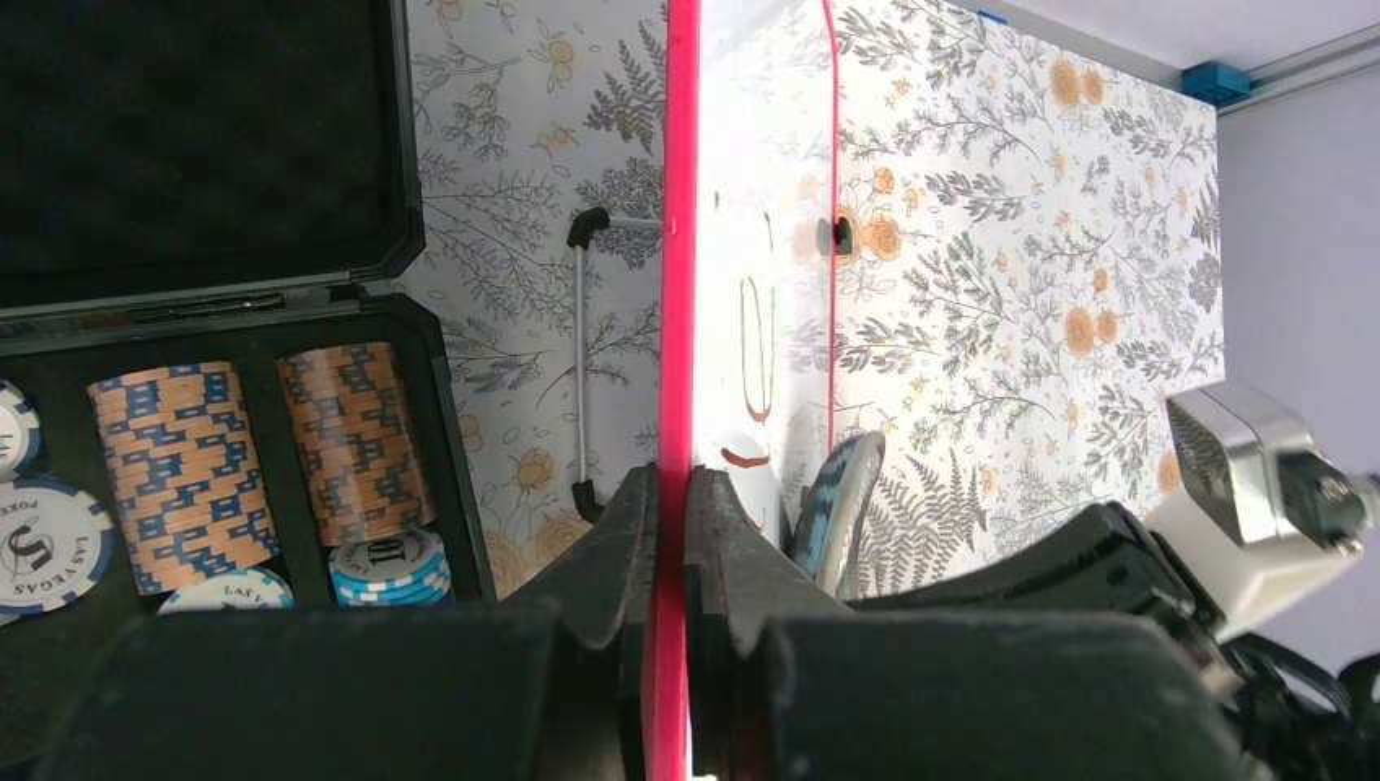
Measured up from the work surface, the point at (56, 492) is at six centimetres.
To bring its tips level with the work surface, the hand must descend twenty centimetres.
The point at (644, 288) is zero centimetres above the work surface.
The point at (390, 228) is six centimetres above the work surface.
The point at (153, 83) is eight centimetres above the work surface.
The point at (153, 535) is seven centimetres above the work surface.
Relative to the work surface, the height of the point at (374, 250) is six centimetres.
